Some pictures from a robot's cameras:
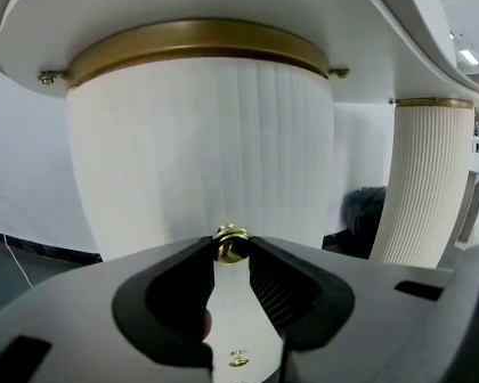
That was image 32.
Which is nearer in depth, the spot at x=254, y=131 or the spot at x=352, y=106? The spot at x=254, y=131.
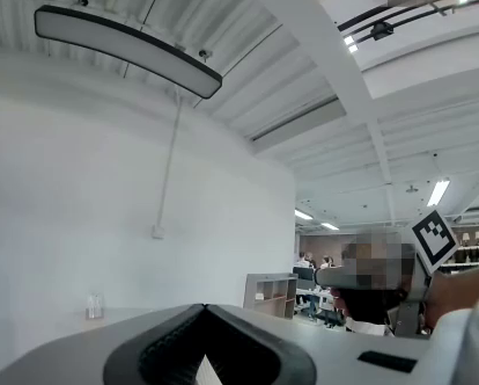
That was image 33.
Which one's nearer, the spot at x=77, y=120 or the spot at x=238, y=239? The spot at x=77, y=120.
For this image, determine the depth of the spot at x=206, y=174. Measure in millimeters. Around 1630 mm.
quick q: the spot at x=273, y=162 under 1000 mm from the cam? No.
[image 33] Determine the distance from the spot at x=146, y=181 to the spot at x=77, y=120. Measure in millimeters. Around 714 mm.
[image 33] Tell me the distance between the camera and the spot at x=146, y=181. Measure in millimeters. Around 1213 mm.
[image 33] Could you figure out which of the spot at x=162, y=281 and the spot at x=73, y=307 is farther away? The spot at x=162, y=281.
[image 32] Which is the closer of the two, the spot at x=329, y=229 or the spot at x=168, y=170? The spot at x=168, y=170.
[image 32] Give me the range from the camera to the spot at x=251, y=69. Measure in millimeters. Around 96 mm.
